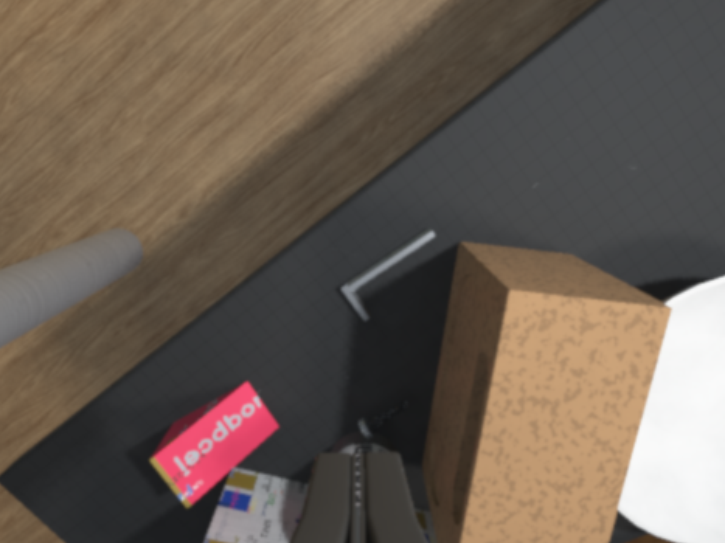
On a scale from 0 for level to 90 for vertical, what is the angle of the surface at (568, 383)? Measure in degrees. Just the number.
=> 0
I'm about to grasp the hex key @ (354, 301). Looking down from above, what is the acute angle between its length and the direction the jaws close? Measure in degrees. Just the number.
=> 34
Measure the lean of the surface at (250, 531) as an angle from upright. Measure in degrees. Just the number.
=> 0
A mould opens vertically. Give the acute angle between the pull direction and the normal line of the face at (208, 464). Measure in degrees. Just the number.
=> 35
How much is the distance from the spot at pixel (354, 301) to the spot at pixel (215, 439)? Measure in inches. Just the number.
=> 5
